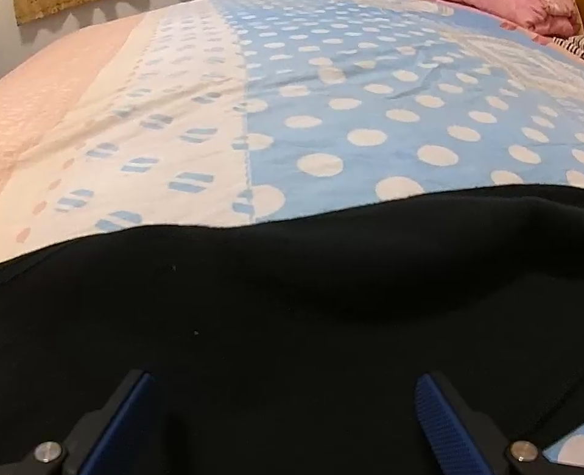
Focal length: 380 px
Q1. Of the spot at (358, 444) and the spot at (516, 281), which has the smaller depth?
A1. spot at (358, 444)

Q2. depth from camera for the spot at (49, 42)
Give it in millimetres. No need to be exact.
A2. 1691

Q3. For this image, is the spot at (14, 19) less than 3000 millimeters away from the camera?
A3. yes

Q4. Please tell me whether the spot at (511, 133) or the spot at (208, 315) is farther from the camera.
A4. spot at (511, 133)

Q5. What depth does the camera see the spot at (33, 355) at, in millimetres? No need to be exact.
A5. 127

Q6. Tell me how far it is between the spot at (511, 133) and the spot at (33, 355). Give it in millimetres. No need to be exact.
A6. 389

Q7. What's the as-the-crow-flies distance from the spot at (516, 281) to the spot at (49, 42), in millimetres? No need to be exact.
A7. 2513

